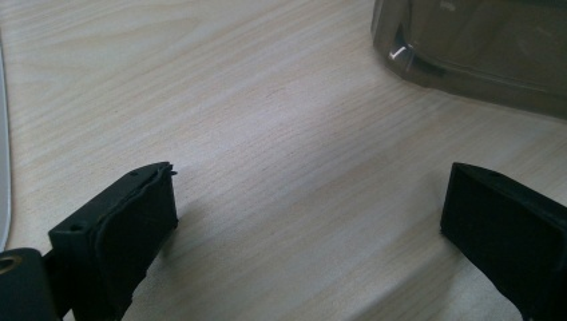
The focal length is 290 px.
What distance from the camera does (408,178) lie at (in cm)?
10.8

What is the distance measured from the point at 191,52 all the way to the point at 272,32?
1.56 inches

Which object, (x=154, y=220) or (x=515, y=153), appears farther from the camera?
(x=515, y=153)

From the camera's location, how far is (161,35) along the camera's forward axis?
14.0 centimetres

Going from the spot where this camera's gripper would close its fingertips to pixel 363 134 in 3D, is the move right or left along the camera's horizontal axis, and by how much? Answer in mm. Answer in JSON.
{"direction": "right", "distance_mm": 22}

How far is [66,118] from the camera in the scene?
119mm

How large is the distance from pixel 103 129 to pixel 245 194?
0.214ft

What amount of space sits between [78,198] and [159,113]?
4.4cm

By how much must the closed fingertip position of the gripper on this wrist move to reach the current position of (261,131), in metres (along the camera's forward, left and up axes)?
(0.003, 0.018, 0.019)

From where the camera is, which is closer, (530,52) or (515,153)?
(515,153)

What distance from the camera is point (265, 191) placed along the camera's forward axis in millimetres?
105

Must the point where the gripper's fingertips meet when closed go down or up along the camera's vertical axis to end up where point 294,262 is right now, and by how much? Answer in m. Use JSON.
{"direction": "down", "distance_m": 0.026}

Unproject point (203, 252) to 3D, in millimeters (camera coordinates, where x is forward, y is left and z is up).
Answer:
(96, 26, -30)

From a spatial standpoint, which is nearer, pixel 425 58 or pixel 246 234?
pixel 246 234

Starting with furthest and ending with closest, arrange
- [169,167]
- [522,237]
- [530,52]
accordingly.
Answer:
[530,52] → [169,167] → [522,237]

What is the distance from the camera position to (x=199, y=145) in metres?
0.114

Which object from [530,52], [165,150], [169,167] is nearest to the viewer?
[169,167]

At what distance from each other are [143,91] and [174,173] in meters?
0.045

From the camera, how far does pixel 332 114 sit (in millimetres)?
120

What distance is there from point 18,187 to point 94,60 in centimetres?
6.3

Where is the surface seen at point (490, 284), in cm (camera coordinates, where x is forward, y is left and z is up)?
(9.2, -6.6, -3.9)

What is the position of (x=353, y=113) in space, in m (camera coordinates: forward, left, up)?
(0.121, -0.029, 0.020)

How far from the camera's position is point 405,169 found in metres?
0.109

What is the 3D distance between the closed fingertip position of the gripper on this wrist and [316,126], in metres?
0.022

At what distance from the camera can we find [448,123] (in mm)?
119

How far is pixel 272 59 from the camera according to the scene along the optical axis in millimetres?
133

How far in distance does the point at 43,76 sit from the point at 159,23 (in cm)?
5.7
